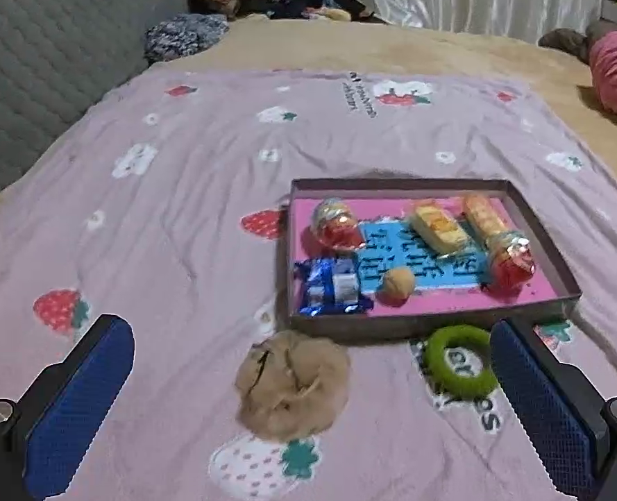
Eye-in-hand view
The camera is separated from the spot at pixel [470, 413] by 32cm.
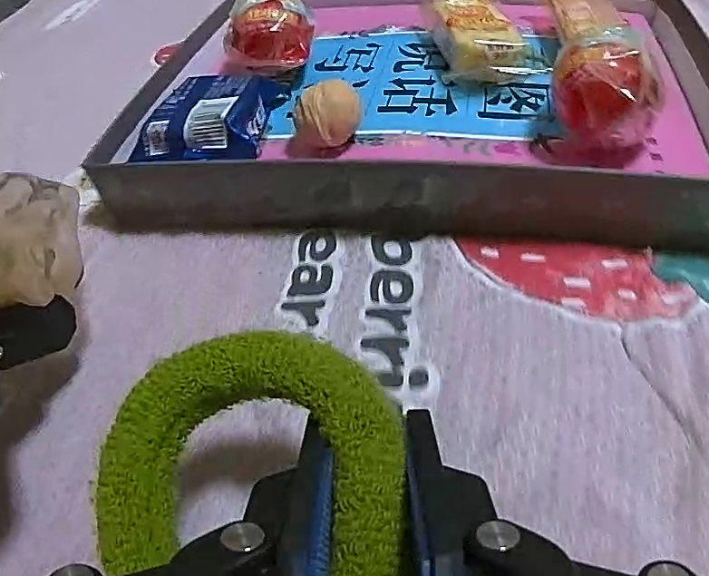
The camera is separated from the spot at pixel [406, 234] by 22cm.
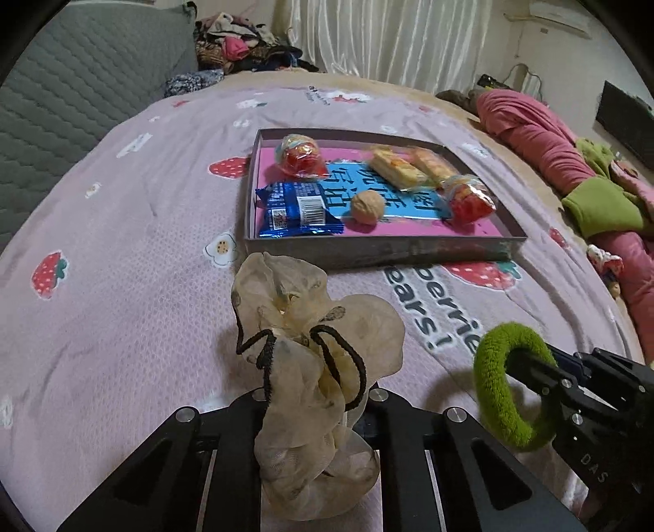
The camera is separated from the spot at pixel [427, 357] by 15cm.
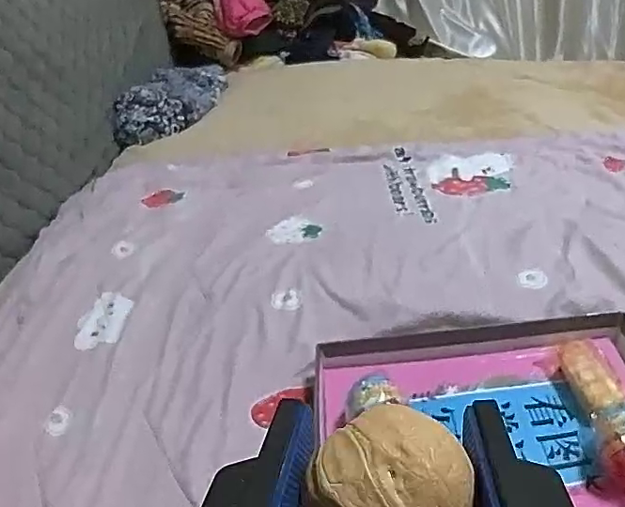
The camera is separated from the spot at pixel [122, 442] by 47cm.
